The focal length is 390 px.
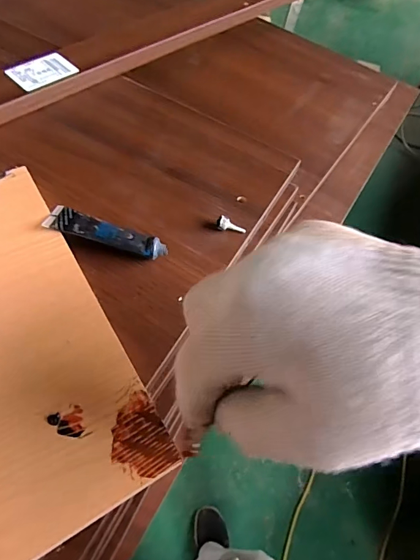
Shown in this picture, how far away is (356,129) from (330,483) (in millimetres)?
1096

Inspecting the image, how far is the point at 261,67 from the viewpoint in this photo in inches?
29.40

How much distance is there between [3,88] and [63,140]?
8.0 centimetres

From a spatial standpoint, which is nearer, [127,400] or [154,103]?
[127,400]

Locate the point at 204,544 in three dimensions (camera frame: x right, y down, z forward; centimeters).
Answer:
(-1.7, 78.7, 116.3)

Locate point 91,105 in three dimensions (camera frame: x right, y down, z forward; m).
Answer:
(-0.120, -0.176, 0.396)

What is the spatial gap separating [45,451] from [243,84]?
2.338 ft

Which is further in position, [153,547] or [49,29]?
[153,547]

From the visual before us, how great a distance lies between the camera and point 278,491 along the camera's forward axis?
127.2cm

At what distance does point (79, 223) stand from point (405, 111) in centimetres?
75.4

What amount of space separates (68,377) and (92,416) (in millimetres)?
29

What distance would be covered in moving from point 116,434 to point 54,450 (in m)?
0.034

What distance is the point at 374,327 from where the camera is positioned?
0.129 meters

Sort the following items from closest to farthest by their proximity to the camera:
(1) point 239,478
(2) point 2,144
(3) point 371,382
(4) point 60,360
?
1. (3) point 371,382
2. (4) point 60,360
3. (2) point 2,144
4. (1) point 239,478

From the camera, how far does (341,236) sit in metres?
0.172

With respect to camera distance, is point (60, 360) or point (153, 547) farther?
point (153, 547)

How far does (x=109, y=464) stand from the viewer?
0.719 feet

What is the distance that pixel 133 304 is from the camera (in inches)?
11.59

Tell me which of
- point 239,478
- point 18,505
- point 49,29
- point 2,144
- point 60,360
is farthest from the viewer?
point 239,478

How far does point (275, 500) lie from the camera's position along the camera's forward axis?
1.260 metres

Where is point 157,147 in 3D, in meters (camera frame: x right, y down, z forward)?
(-0.051, -0.129, 0.379)

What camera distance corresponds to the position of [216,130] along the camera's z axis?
40.4cm

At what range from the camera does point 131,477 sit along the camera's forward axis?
217 millimetres
